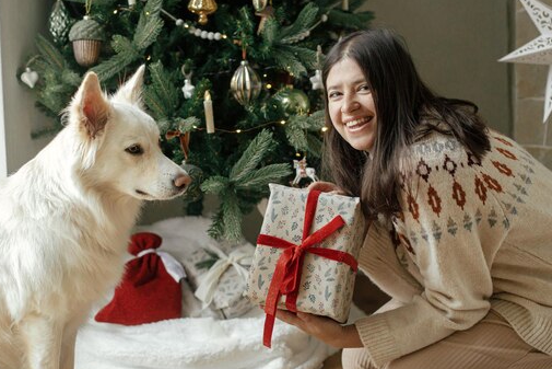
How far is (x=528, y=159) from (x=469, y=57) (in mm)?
1844

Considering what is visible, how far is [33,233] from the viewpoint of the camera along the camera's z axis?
1597mm

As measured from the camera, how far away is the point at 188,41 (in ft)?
8.08

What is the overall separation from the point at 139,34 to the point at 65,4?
502 millimetres

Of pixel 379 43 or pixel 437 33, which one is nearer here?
pixel 379 43

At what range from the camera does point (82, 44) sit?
2.34 m

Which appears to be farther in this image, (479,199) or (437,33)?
(437,33)

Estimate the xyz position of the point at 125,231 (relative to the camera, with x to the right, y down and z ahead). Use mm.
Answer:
(-394, 123, 1745)

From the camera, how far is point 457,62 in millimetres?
3358

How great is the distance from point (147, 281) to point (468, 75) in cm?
197

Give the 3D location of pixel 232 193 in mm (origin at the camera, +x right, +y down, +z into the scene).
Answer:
(-145, 29, 2212)

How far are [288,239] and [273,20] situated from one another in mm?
924

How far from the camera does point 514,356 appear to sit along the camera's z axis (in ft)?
5.21

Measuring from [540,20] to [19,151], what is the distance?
6.40ft

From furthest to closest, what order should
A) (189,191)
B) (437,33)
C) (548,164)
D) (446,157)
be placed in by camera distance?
(437,33) > (548,164) > (189,191) > (446,157)

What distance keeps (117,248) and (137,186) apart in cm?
18

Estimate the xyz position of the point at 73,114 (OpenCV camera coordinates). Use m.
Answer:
(-0.47, -0.16, 1.55)

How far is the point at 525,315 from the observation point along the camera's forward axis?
1.59 meters

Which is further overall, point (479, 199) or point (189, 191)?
point (189, 191)

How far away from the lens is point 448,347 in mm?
1612

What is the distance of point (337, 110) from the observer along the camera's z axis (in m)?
1.63

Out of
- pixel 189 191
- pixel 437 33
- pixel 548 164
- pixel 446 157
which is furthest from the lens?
pixel 437 33

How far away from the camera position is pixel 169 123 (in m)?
2.19
